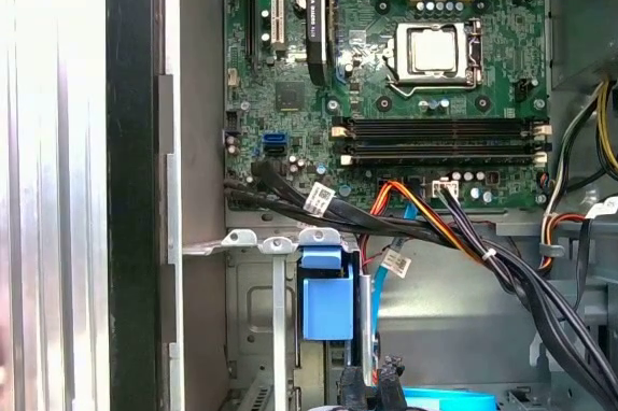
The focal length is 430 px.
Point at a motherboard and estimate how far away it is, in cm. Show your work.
Location: (379, 69)
Endpoints: (226, 82), (545, 82)
Apparent span = 545 - 226 = 319 px
Physical span ≈ 24.2 cm
Depth = focal length · physical span / apparent span = 430 · 24.2 / 319 = 32.6 cm
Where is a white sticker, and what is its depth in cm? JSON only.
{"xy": [321, 195], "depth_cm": 24.9}
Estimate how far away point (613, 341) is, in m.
0.319
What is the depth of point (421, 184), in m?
0.312
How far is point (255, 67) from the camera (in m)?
0.320
